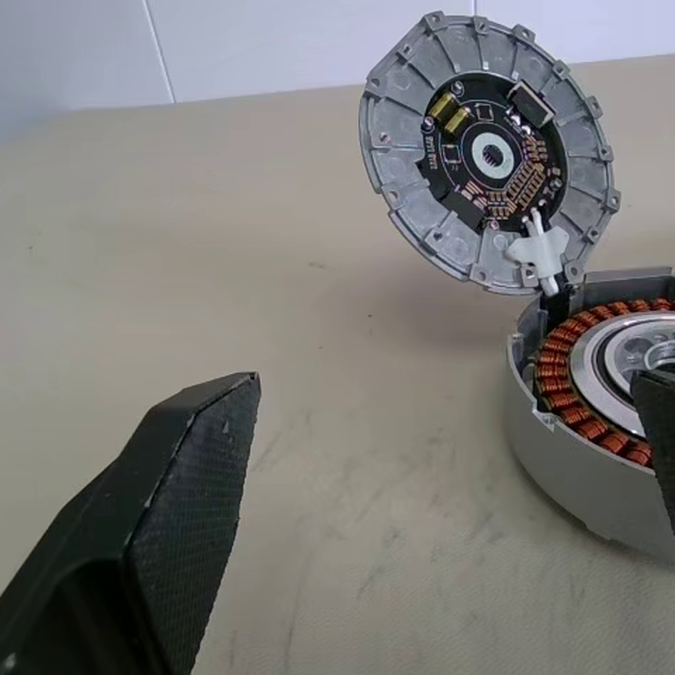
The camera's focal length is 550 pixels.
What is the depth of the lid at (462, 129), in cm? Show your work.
Real span ≈ 8.7 cm
Endpoints: (388, 55), (588, 255)
Apparent span = √((588 - 388)² + (255 - 55)²) = 283 px
Depth = focal length × real span / apparent span = 550 × 8.7 / 283 = 16.9 cm
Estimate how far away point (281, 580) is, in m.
0.13
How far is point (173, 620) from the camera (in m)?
0.07
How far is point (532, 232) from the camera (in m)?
0.17
